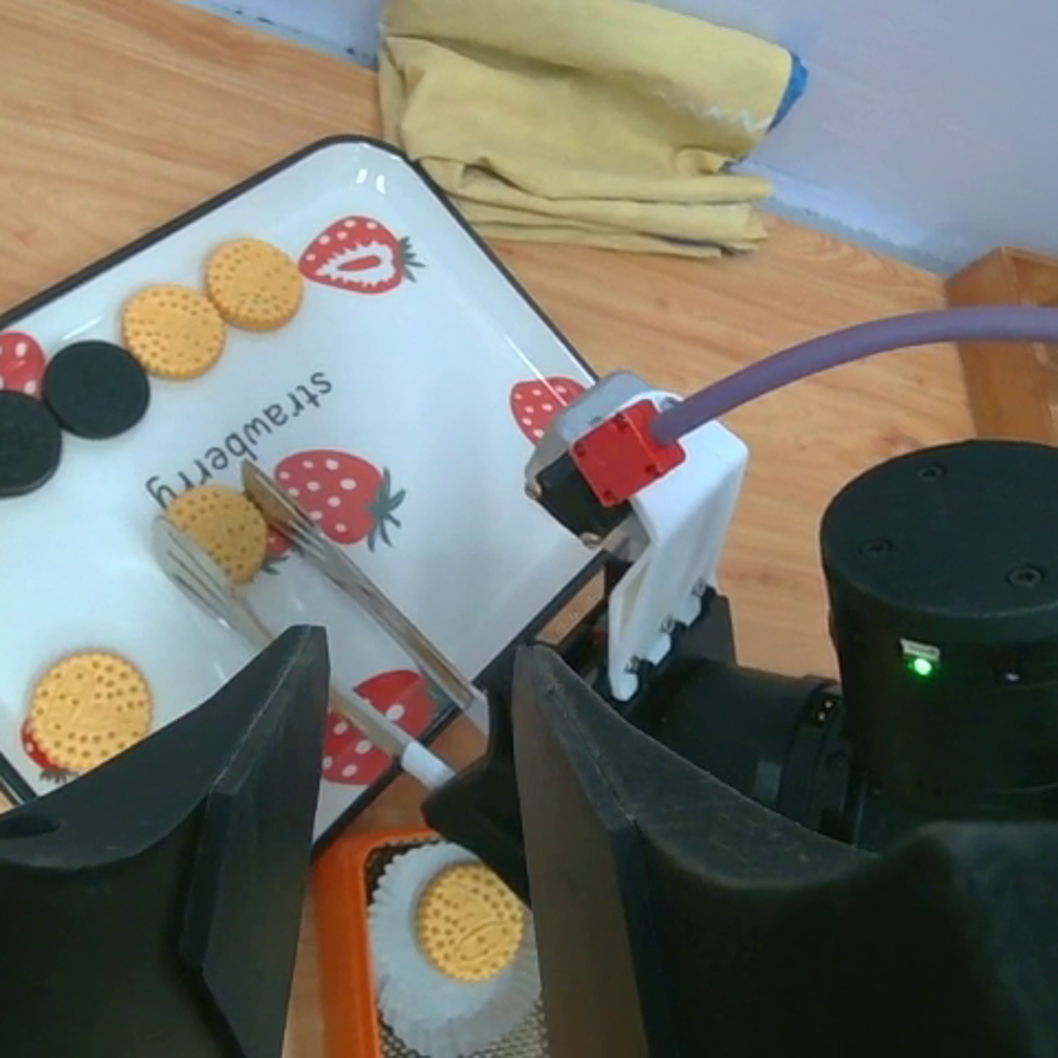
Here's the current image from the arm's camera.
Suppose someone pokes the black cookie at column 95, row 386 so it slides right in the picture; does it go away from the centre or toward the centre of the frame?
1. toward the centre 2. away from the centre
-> 1
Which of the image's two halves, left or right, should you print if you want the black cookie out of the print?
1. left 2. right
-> 2
